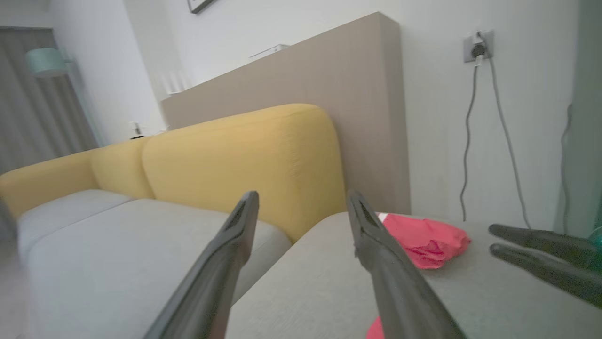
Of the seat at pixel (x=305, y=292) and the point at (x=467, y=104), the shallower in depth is the seat at pixel (x=305, y=292).
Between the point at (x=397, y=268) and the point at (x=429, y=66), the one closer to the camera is the point at (x=397, y=268).
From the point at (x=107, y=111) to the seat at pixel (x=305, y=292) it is 272.9 cm.
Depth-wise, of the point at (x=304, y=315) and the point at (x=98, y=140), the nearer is the point at (x=304, y=315).
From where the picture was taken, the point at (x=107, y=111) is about 215.7 cm away.
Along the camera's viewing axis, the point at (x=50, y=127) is 237.4 cm out.
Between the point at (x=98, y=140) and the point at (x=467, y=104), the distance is 356.9 cm.
